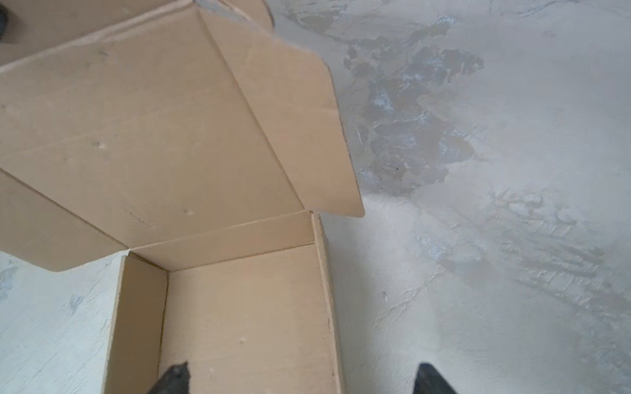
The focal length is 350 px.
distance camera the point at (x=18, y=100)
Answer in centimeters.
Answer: ~13.9 centimeters
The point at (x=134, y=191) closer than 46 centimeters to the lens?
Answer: Yes
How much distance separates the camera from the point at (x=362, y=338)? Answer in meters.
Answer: ~0.252 meters
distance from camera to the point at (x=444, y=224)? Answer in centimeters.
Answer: ~26.8 centimeters
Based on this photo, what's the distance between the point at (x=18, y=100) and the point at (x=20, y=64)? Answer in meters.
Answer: ~0.020 meters
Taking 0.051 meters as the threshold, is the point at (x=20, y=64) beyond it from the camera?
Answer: Yes
